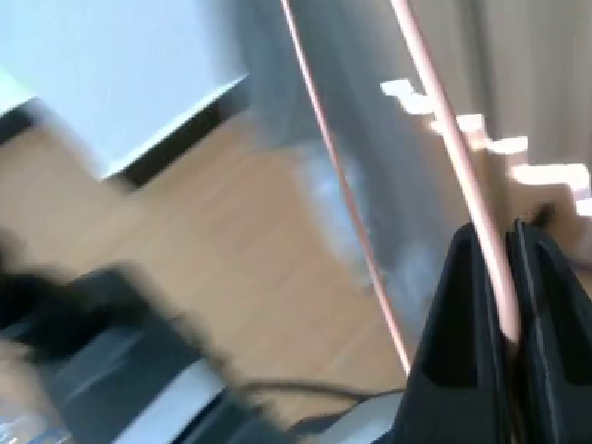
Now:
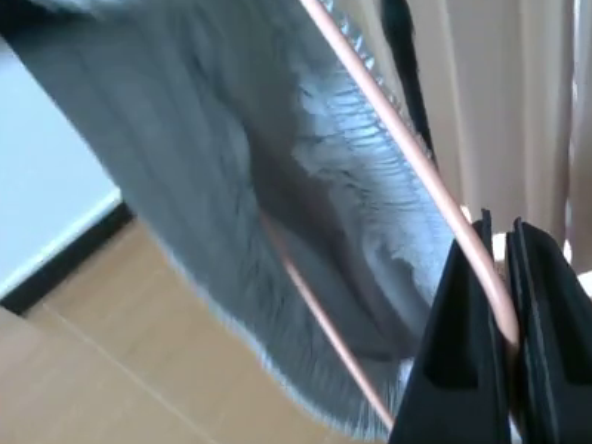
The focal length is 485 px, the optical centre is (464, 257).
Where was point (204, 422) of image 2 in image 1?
[270, 295]
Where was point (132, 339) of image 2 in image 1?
[216, 221]
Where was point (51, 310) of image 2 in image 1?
[153, 190]
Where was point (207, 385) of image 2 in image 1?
[275, 266]
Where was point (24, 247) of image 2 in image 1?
[135, 134]
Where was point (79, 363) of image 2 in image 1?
[173, 236]
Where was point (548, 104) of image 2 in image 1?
out of view
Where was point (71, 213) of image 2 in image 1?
[173, 109]
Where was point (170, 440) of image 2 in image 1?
[242, 306]
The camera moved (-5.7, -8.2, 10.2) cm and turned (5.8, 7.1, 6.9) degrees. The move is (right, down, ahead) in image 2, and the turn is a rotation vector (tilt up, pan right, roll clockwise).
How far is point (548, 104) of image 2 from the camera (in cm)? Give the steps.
Match in image 1: out of view, so can't triangulate
Depth ≈ 81.8 cm
